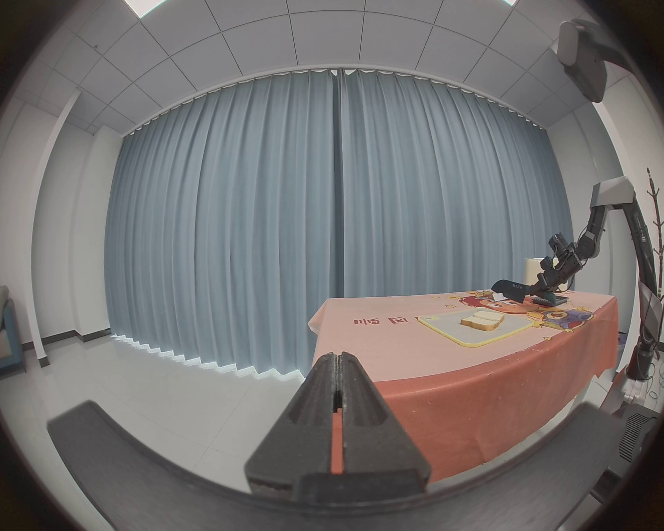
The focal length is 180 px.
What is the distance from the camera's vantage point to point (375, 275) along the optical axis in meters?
1.236

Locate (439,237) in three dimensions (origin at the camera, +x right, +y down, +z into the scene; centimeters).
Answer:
(82.1, -20.9, 125.4)

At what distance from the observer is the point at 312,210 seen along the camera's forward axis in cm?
125.6

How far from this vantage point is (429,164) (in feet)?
4.106

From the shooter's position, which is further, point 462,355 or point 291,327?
point 291,327

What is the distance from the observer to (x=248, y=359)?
136.0 cm

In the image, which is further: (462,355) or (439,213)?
(439,213)

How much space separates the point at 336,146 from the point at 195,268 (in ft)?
5.023

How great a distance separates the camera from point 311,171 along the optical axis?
125.5 cm

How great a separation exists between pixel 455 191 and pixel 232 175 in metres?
1.834

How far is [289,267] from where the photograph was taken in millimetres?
1283

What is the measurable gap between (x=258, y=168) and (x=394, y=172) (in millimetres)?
1052

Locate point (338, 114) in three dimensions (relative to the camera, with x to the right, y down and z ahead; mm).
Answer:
(46, -1269, 1252)

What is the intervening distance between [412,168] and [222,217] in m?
1.576

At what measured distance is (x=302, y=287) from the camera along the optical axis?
1247 millimetres

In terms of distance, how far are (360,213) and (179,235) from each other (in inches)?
61.47

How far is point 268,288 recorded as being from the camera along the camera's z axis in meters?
1.305

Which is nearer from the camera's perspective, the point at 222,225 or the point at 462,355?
the point at 462,355

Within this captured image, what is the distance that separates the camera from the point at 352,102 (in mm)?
1253

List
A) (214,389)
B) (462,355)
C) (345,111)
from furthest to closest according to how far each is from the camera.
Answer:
(345,111)
(214,389)
(462,355)

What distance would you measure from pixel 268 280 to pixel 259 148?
1067 mm

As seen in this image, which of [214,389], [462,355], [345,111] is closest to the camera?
[462,355]

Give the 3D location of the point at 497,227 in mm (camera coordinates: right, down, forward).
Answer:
(1455, -325, 1233)
